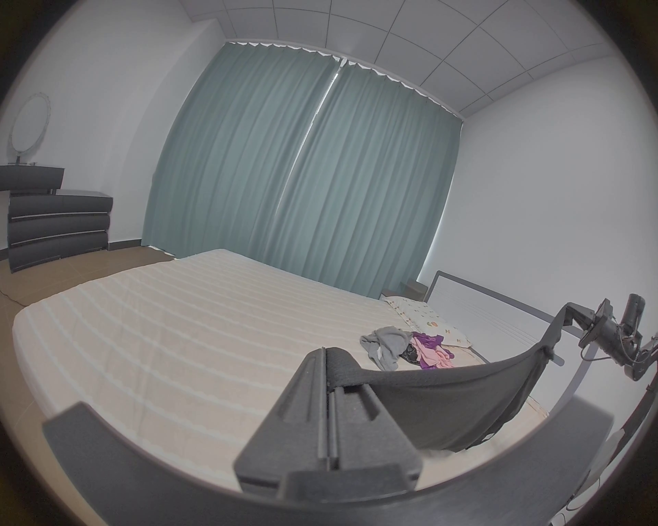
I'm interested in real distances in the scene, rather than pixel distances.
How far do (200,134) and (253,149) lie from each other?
0.693 metres

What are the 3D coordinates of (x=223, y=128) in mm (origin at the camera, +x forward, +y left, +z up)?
(1412, 1094, 1407)

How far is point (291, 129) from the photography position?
1.489m

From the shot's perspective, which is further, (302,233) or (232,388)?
(302,233)

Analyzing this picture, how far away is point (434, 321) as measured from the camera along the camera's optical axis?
3.597 feet

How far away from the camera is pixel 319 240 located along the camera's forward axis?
174.6 cm

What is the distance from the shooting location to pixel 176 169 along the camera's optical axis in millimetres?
1429

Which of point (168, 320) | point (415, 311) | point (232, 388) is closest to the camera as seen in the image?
point (232, 388)

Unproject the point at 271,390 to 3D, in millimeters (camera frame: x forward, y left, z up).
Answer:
(366, 138, -313)

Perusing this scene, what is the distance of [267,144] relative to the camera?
1.502 meters

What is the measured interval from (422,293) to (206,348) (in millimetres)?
1819

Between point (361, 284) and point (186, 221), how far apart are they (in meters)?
2.028

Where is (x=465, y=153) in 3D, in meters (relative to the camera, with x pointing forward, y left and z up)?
(1.534, -1.603, 1.280)

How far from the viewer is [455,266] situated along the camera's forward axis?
1.416 m

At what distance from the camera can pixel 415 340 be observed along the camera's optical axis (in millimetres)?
767

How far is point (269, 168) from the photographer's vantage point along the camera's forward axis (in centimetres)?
155.3

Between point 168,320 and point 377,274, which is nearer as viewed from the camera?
point 168,320

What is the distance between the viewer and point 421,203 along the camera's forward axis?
1765mm

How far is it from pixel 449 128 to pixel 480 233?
148.3cm

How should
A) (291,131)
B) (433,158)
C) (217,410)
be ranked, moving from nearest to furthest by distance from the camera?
(217,410), (291,131), (433,158)

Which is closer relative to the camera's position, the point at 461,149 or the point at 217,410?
the point at 217,410

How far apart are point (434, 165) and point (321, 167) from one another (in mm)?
1295

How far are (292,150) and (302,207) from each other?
1.883 feet
